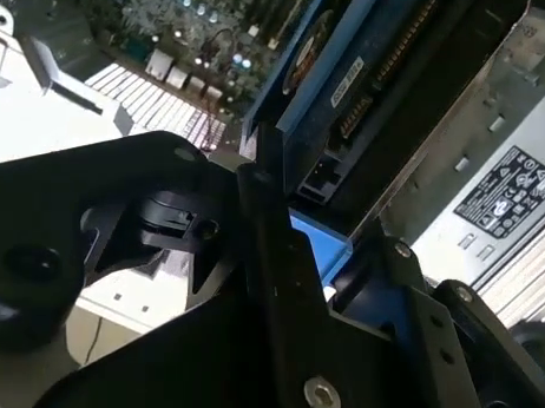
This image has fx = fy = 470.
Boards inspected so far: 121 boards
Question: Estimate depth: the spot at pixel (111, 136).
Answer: It's about 341 mm away.

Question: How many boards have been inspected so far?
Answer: So far, 121 boards have been inspected.

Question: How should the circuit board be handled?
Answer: Hold it by its edges and avoid touching the components or contacts.

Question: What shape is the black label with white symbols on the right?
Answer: Rectangular

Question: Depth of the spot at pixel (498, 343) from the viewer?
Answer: About 99 mm.

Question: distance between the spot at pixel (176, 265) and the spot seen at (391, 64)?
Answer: It comes to 507 mm.

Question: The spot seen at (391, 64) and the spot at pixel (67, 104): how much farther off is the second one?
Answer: By about 212 mm.

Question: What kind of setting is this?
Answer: Inside an open computer or electronics case

